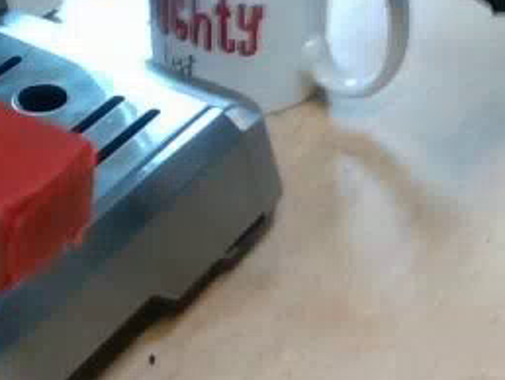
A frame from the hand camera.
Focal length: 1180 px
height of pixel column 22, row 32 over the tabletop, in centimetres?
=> 5.5
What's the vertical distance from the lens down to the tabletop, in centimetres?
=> 29.3
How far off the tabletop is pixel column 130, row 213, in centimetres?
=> 5.3
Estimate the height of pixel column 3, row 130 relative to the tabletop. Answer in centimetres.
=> 19.2
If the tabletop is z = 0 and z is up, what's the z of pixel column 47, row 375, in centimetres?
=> 2.8
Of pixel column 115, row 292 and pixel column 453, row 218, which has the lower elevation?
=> pixel column 453, row 218
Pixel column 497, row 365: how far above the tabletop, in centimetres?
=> 0.0
